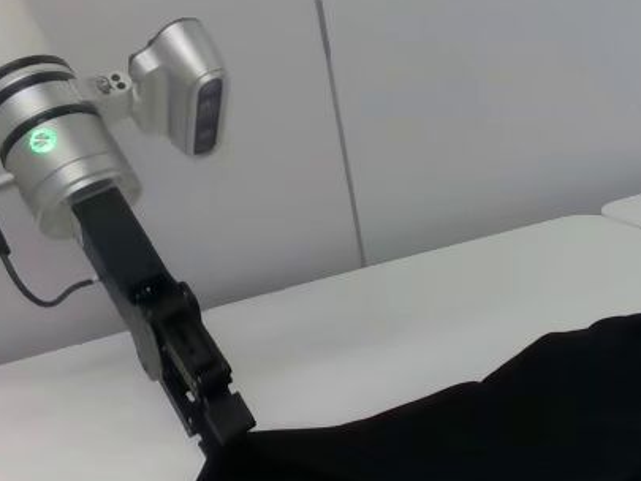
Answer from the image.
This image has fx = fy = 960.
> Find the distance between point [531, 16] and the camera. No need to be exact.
The image puts point [531, 16] at a depth of 86 cm.
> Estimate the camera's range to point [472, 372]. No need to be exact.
Point [472, 372] is at a depth of 58 cm.
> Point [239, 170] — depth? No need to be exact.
Seen from the camera, point [239, 170] lies at a depth of 85 cm.
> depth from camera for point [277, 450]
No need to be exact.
The camera depth at point [277, 450] is 51 cm.
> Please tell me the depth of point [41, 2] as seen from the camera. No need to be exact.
Point [41, 2] has a depth from the camera of 78 cm.
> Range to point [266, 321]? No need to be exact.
Point [266, 321] is at a depth of 73 cm.
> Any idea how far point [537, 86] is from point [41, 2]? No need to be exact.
The direct distance between point [537, 86] and point [41, 2] works out to 44 cm.
